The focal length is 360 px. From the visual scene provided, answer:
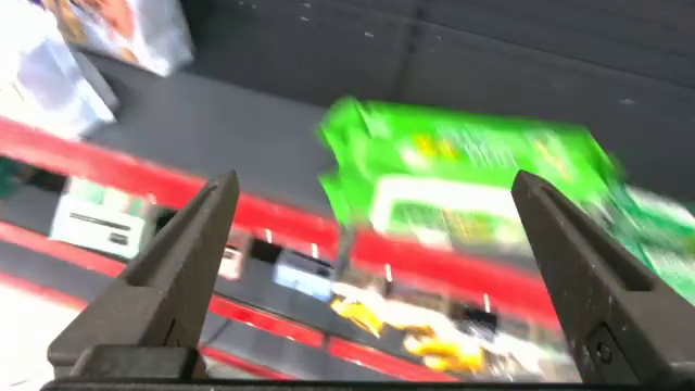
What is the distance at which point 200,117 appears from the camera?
412 mm

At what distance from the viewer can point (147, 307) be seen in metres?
0.075

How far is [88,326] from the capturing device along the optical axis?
0.229ft

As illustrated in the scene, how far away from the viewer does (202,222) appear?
0.102 metres

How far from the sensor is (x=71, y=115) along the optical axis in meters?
0.366

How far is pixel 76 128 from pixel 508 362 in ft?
2.450

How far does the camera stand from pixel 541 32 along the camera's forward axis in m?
0.449

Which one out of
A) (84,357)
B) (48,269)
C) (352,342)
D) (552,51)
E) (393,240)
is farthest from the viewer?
(48,269)

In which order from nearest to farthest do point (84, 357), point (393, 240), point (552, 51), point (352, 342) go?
point (84, 357)
point (393, 240)
point (552, 51)
point (352, 342)

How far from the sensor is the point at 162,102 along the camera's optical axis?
1.379 ft

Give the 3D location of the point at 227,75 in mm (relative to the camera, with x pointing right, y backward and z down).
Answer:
(-149, -455, -152)

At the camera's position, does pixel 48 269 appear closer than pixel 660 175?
No

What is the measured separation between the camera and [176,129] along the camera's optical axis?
398 millimetres

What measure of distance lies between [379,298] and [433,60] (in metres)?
0.442

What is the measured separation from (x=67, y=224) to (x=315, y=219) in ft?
1.906

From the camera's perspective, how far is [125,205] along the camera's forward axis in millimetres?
701

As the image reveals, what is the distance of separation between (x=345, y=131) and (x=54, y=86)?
0.961ft

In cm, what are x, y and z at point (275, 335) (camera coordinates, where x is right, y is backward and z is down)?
(-14.6, -75.1, 29.4)

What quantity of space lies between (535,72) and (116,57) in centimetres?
54.5

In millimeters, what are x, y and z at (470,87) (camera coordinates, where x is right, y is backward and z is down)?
(170, -480, -145)

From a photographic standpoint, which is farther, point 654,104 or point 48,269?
point 48,269

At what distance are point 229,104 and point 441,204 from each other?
0.918ft

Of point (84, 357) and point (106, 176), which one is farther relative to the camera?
point (106, 176)
